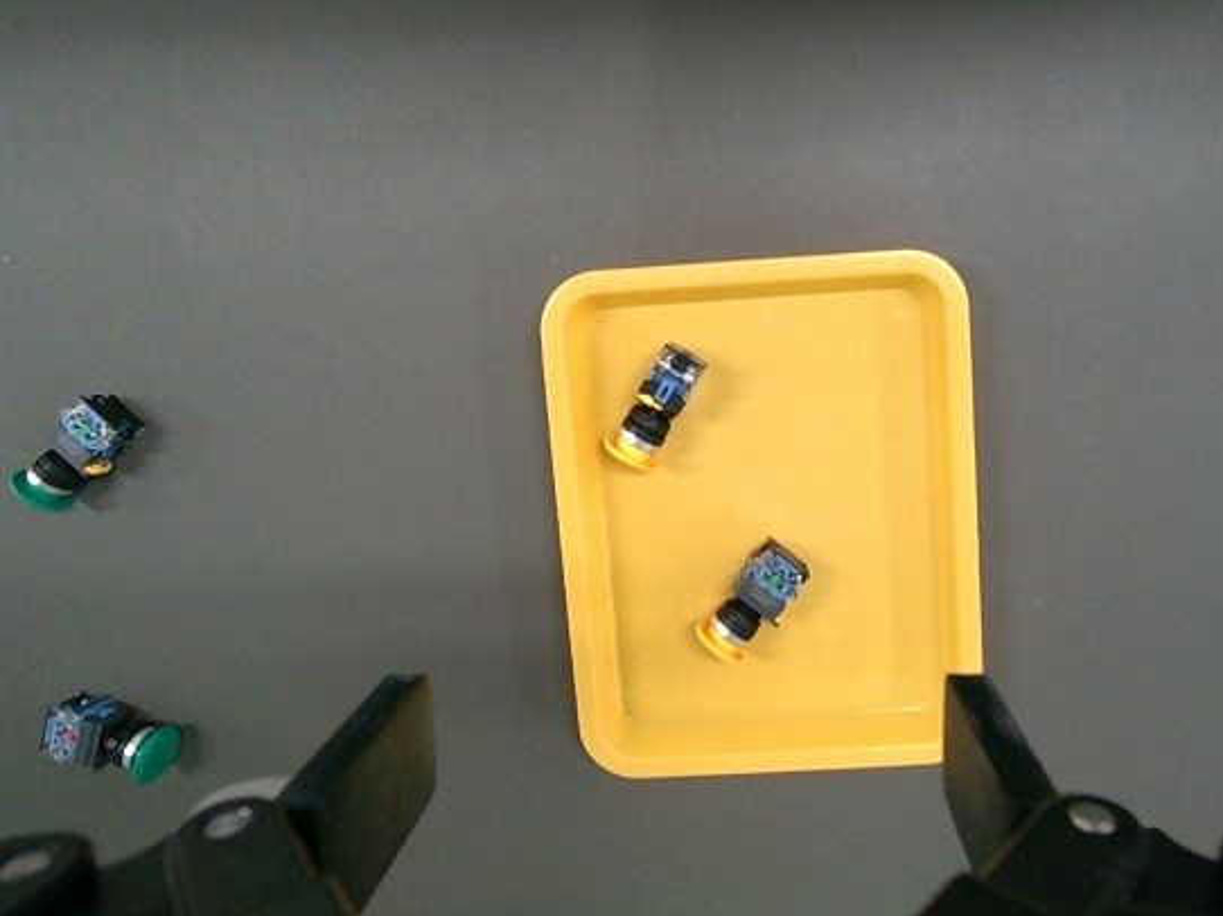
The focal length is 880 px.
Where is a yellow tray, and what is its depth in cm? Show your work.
Position in the image: (820, 438)
Opposite edges: (751, 262), (781, 771)
Span in pixels = sqrt((781 - 751)^2 + (771 - 262)^2) = 510 px
Actual span: about 33.5 cm
Distance from the camera = focal length * actual span / span in pixels = 880 * 33.5 / 510 = 57.8 cm
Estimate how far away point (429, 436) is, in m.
0.59
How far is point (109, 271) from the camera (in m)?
0.59
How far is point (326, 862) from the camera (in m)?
0.11
